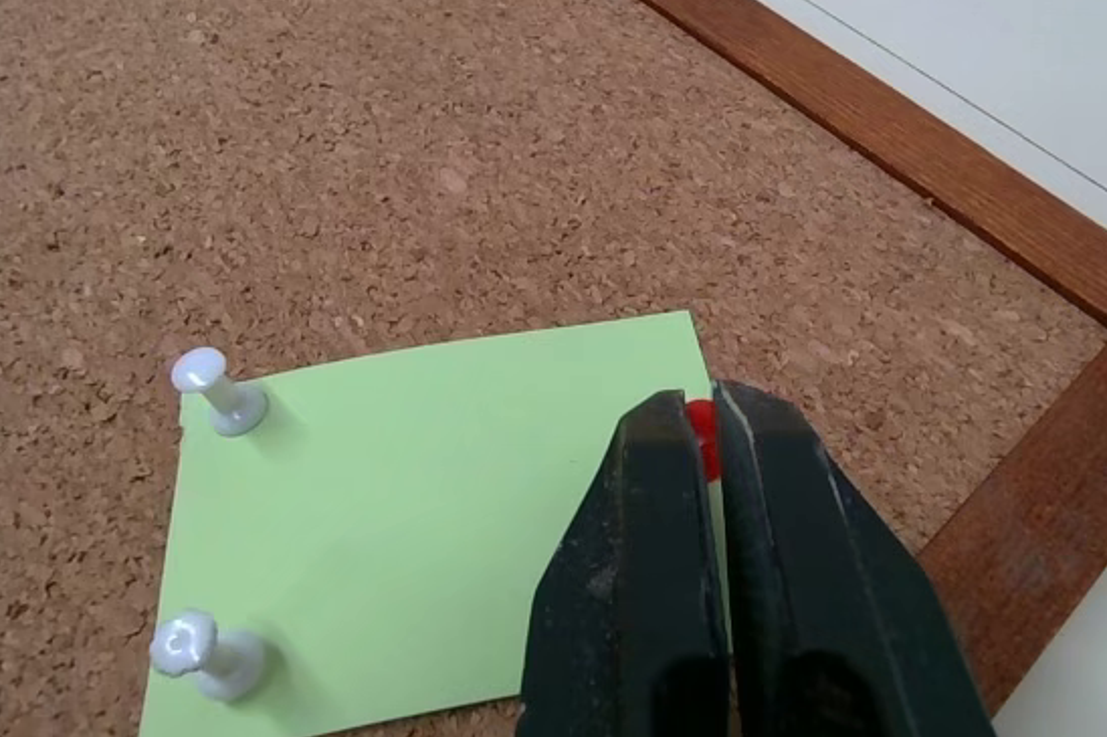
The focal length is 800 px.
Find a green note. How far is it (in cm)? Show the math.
Pixel: (380, 530)
Edges: (376, 356), (448, 706)
Span in pixels = sqrt((448 - 376)^2 + (706 - 356)^2) = 357 px
Physical span ≈ 5.0 cm
Depth = focal length * physical span / span in pixels = 800 * 5.0 / 357 = 11.2 cm
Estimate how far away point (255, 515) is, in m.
0.104
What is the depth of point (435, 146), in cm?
14.4
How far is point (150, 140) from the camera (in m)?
0.140
